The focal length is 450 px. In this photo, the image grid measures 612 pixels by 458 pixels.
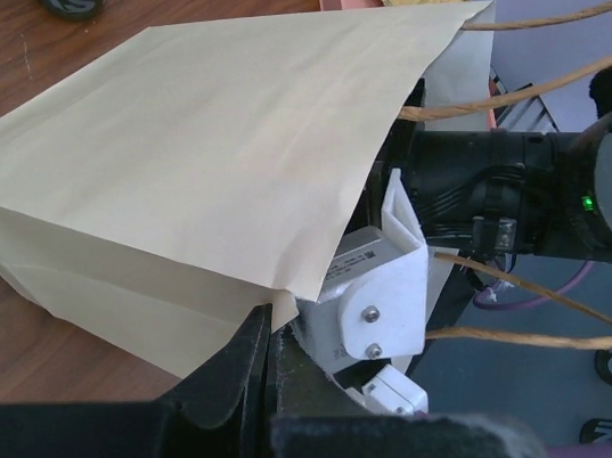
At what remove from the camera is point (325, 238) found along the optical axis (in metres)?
0.130

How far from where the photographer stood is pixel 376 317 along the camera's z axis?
0.143 m

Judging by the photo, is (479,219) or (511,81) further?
(511,81)

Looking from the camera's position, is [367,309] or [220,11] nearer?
[367,309]

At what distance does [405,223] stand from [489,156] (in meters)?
0.064

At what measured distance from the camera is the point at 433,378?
52.8 centimetres

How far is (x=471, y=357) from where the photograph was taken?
1.847 ft

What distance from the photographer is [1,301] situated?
13.28 inches

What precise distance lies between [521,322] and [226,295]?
1.940ft

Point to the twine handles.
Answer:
(598,343)

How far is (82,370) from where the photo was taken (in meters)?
0.357

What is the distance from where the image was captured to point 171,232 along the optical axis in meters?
0.150

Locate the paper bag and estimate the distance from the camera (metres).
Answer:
[187,156], 0.179 metres

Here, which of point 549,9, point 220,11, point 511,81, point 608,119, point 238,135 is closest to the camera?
point 608,119

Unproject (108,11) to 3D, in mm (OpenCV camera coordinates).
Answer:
(-186, -205, 416)

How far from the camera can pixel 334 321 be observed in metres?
0.143

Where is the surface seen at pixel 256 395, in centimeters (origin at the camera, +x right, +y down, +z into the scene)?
(-0.9, 2.9, 7.6)

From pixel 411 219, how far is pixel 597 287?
724mm

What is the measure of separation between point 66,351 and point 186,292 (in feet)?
0.854
